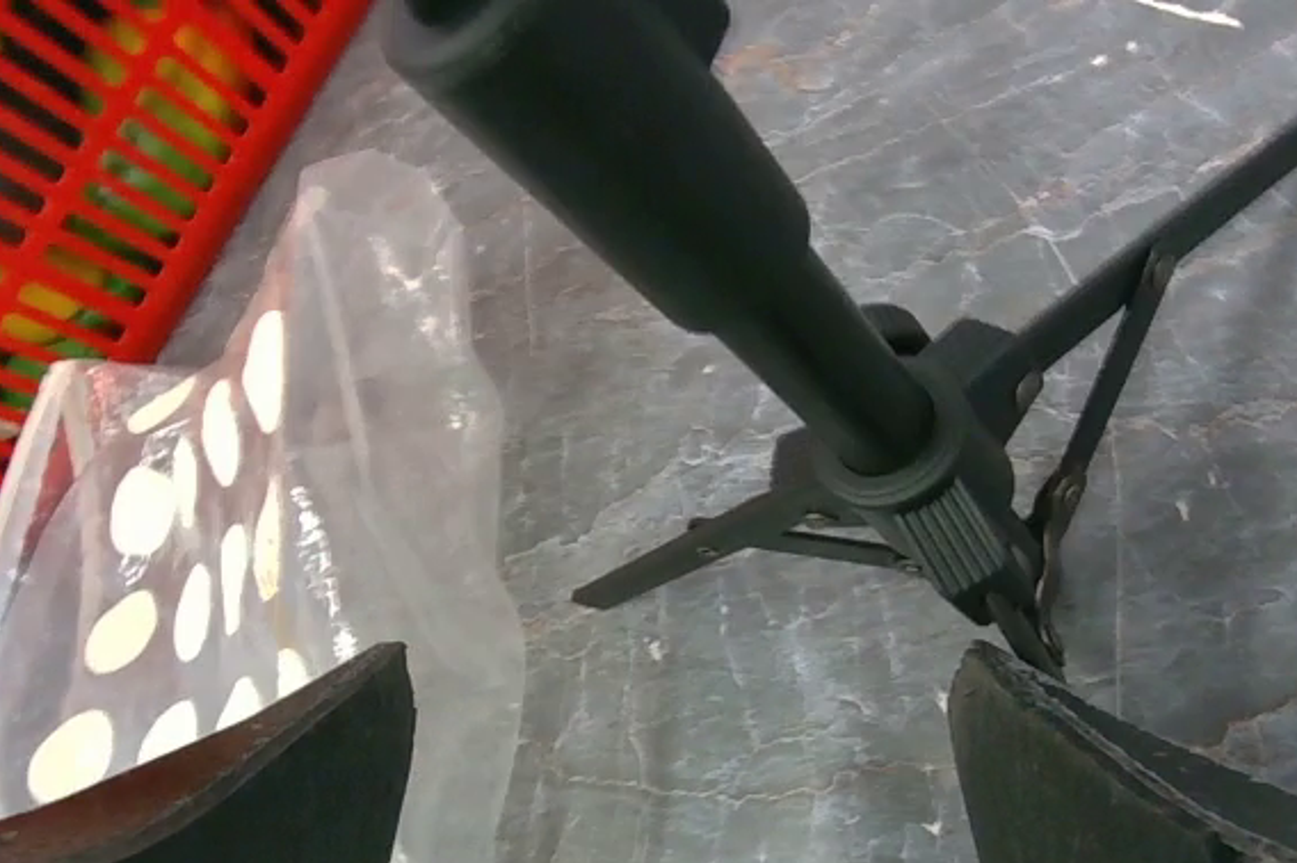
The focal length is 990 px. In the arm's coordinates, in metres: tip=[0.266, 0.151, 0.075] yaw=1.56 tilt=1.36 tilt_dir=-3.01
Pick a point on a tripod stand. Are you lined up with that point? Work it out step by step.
Tripod stand: pixel (572, 81)
Where the gripper would land if lowered straight down: (858, 749)
Offset right in the picture ~ 0.043 m (as if seen from straight overhead; perspective puts the point's pixel left of the landing spot)
Offset up in the picture ~ 0.014 m
Picture right, in the arm's axes = (cos(yaw), sin(yaw)) = (cos(1.56), sin(1.56)) = (0.011, 1.000)
Picture up, in the arm's axes = (-sin(yaw), cos(yaw)) = (-1.000, 0.011)
Move = offset right * picture right + offset up * picture up = 0.043 * (0.011, 1.000) + 0.014 * (-1.000, 0.011) = (-0.014, 0.043) m
New position = tip + move = (0.266, 0.151) + (-0.014, 0.043) = (0.252, 0.194) m
Distance to move = sqrt((-0.014)**2 + 0.043**2) = 0.045 m
Lined up (within 0.02 m)? 0.045 >= 0.02, so no
